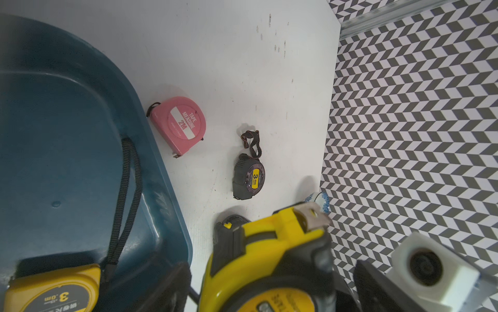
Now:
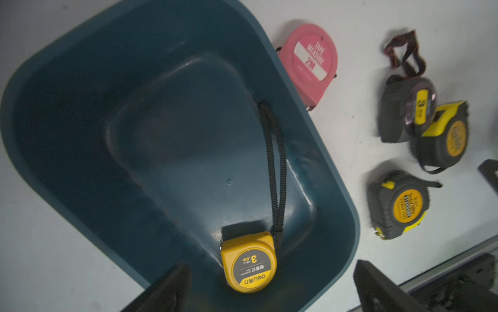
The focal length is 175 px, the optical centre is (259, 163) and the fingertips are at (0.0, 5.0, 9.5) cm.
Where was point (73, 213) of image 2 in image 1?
out of view
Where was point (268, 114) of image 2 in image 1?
[131, 151]
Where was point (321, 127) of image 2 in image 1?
[184, 172]
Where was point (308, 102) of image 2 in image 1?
[175, 151]
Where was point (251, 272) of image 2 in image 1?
out of view
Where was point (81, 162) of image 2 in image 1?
out of view
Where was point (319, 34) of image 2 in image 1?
[194, 108]
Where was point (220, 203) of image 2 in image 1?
[31, 229]
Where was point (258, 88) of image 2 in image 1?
[127, 126]
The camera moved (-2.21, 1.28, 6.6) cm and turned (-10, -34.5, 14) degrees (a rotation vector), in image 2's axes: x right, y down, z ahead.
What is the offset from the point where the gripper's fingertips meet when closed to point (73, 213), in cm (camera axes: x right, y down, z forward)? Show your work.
Match in image 1: out of view, so can't triangulate
Depth by eye: about 10.9 cm
Right of the camera: about -11.7 cm
Down from the camera: about 2.9 cm
Offset = (right, down, depth) - fingertips = (-11.7, 2.9, 10.9) - (0.0, 5.0, 9.5) = (-11.7, -2.1, 1.4) cm
Would the fingertips close on that exact spot? no
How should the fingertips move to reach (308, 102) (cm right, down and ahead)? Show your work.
Match in image 1: (175, 151)
Lens distortion: small
Without the rotation = (175, 151) rotated by (10, 34.5, -14) degrees = (281, 128)
Parallax in x = 281 - 308 = -27 px
Pixels from centre = 281 - 259 = 22 px
Depth = (focal length * move right - pixels from centre * move ahead) / parallax = (175 * (-2.21) - 22 * 6.6) / (-27) = (-386.75 - 145.2) / (-27) = -531.95 / (-27) = 19.7 cm
Right of the camera: about 5.5 cm
Down from the camera: about -6.5 cm
Offset = (right, down, depth) - fingertips = (5.5, -6.5, 19.7) - (0.0, 5.0, 9.5) = (5.5, -11.5, 10.2) cm
Would the fingertips close on that exact spot? no
